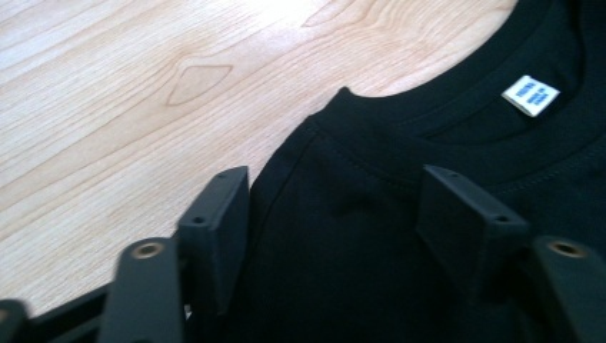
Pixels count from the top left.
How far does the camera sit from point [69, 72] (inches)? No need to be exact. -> 5 in from the camera.
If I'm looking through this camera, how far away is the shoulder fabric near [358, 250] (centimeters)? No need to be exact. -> 9 cm from the camera.
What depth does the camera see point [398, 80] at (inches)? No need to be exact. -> Point [398, 80] sits about 5 in away.
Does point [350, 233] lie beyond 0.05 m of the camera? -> yep
